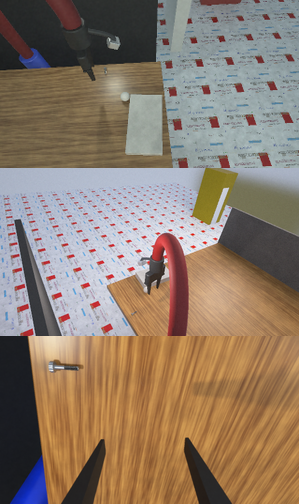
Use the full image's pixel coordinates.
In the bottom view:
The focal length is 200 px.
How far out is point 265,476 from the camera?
0.380m

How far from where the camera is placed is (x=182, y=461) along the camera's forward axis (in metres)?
0.350

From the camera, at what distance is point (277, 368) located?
0.272 m

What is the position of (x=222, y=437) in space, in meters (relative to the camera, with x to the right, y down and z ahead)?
(0.122, 0.029, 0.328)

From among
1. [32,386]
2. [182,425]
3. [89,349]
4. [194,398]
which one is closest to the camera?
[89,349]

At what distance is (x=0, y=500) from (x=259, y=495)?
3.026 ft

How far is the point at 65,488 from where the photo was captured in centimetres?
36.9

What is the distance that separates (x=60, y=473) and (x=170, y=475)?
0.199 metres

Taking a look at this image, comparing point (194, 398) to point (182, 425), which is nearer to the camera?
point (194, 398)

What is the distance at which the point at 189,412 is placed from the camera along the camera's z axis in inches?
11.85

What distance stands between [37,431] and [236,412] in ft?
3.440

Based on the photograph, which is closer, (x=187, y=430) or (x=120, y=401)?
(x=120, y=401)

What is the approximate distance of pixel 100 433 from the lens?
31.1 cm

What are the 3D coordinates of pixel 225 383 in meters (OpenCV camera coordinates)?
(0.108, -0.052, 0.280)

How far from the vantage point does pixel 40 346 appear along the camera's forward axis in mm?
244

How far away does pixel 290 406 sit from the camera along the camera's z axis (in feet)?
0.999

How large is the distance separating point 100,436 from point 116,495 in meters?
0.143
